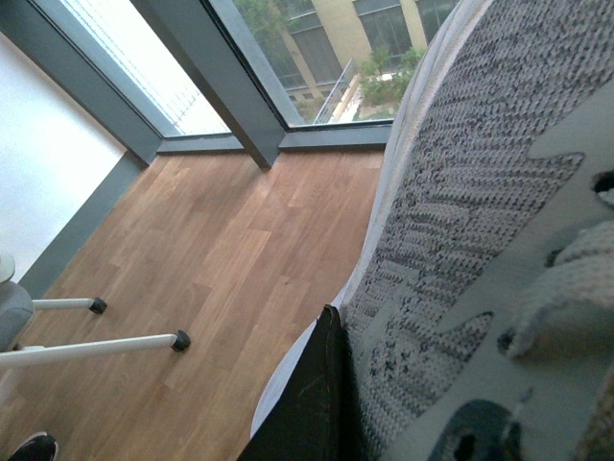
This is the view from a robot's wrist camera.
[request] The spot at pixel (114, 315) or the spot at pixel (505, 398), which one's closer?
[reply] spot at pixel (505, 398)
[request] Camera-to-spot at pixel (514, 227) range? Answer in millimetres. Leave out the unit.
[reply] 80
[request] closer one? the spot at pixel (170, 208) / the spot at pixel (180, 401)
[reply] spot at pixel (180, 401)
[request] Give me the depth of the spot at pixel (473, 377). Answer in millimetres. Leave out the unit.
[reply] 83
